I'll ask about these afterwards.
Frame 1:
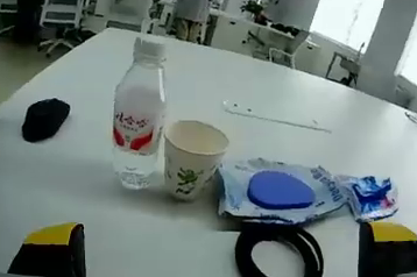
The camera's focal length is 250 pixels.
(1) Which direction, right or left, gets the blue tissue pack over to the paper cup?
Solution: Left.
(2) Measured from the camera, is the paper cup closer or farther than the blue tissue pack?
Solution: Closer.
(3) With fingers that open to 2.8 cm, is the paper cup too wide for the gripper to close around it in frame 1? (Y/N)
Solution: Y.
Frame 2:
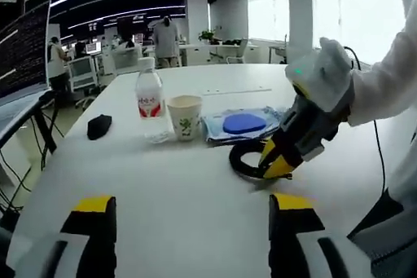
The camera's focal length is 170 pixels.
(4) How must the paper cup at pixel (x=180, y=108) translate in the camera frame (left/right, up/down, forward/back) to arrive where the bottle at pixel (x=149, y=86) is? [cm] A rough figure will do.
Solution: 6 cm left / 4 cm up / 2 cm back.
